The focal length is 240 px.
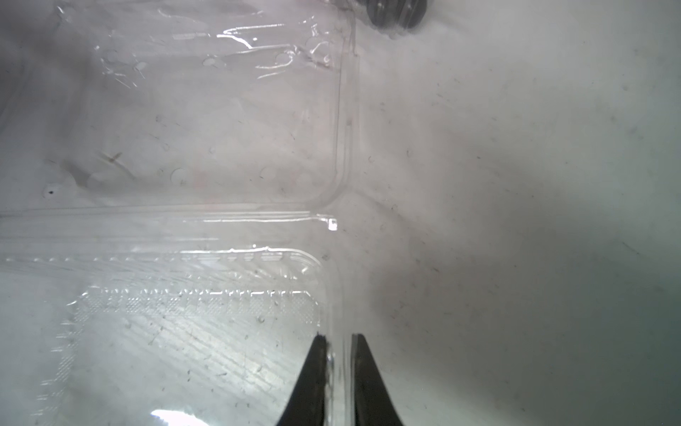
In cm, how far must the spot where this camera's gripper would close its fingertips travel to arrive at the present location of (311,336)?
4.7

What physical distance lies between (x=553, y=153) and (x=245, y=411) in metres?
0.237

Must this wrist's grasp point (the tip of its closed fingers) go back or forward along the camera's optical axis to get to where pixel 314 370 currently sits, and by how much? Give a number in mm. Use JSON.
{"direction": "back", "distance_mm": 22}

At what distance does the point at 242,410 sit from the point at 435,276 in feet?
0.423

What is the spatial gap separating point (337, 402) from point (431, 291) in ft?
0.257

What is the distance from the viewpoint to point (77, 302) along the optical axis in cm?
13.2

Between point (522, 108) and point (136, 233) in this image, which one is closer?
point (136, 233)

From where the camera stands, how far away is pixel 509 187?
152 millimetres

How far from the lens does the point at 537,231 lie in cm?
15.0

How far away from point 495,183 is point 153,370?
0.735 feet

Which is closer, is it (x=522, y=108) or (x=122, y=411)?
(x=122, y=411)

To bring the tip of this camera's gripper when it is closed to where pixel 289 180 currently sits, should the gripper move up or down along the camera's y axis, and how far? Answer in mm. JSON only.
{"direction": "up", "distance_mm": 68}

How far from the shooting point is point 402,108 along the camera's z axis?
0.154 m

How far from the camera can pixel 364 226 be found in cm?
14.4

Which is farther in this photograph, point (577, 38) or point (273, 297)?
point (577, 38)

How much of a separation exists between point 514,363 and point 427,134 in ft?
0.450

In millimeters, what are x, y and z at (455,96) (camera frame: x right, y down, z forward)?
(77, -70, 157)

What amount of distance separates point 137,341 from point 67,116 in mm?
132

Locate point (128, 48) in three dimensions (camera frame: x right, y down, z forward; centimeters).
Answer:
(-13.2, -9.5, 15.0)

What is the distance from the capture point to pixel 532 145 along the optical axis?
0.512 ft

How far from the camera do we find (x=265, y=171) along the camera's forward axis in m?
0.144

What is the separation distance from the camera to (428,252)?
0.474 ft

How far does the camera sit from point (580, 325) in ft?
0.473

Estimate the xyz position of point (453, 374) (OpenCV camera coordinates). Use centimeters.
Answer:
(6.6, 8.8, 13.7)

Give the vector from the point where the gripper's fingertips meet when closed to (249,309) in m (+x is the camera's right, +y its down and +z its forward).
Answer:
(-0.051, 0.002, 0.041)
